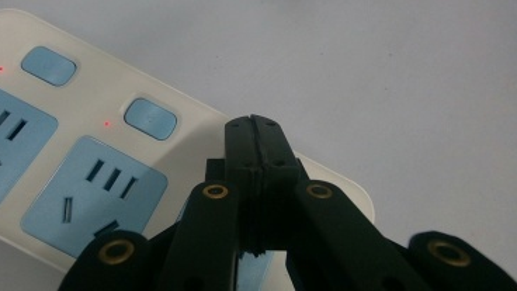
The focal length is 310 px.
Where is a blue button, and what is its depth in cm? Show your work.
Position in the image: (45, 63)
Edge pixels: (27, 55), (71, 77)
Span in pixels = sqrt((71 - 27)^2 + (77 - 55)^2) = 49 px
Actual span ≈ 1.8 cm
Depth = focal length * actual span / span in pixels = 310 * 1.8 / 49 = 11.4 cm
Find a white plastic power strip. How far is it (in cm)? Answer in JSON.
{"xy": [89, 94], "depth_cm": 10.9}
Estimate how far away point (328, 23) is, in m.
0.181
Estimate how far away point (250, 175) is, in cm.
7.8
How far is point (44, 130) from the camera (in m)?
0.102
